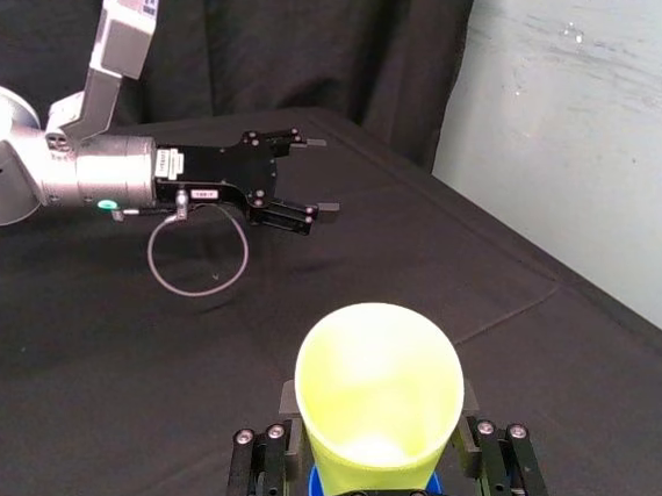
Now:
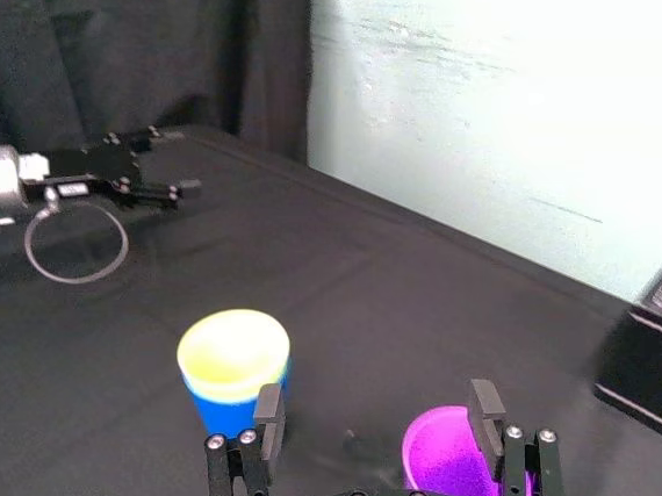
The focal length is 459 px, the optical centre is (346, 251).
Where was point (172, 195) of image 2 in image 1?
[307, 218]
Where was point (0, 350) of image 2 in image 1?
[106, 352]
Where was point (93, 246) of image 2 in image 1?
[208, 241]
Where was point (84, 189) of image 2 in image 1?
[215, 196]
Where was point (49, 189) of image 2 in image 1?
[181, 193]
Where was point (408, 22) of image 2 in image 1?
[586, 28]
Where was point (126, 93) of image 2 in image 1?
[259, 67]
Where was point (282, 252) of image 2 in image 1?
[408, 290]
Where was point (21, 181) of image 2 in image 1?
[155, 180]
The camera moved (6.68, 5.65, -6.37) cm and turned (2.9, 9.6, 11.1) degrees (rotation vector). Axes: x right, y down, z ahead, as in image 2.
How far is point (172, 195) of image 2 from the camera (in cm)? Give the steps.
In image 1: (307, 218)
Lens distortion: small
With the camera's turn undone = (307, 218) rotated by (-2.9, -9.6, -11.1) degrees = (225, 256)
Disparity in y = 256 - 195 = 61 px
Pixels from centre = 256 - 251 = 5 px
Depth = (focal length * move down - pixels from centre * move ahead) / disparity = (459 * 5.65 - 5 * (-6.37)) / 61 = (2593.35 - (-31.85)) / 61 = 2625.2 / 61 = 43.0 cm
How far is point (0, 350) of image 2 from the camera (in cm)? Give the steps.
In image 1: (106, 352)
Lens distortion: small
With the camera's turn undone = (106, 352) rotated by (-2.9, -9.6, -11.1) degrees = (24, 447)
Disparity in y = 447 - 350 = 97 px
Pixels from centre = 447 - 251 = 196 px
Depth = (focal length * move down - pixels from centre * move ahead) / disparity = (459 * 5.65 - 196 * (-6.37)) / 97 = (2593.35 - (-1248.52)) / 97 = 3841.87 / 97 = 39.6 cm
